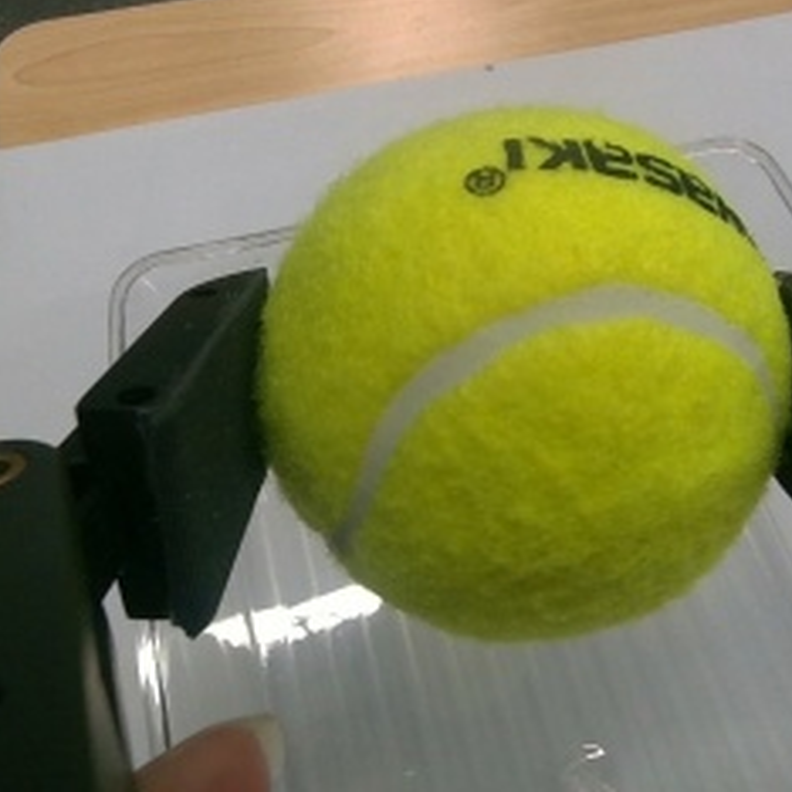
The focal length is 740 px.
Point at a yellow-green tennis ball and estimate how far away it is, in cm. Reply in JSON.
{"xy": [526, 363], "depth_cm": 6.1}
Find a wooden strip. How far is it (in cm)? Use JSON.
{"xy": [103, 72], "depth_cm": 31.4}
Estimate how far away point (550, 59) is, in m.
0.299
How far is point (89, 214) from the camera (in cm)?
25.3
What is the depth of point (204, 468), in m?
0.079
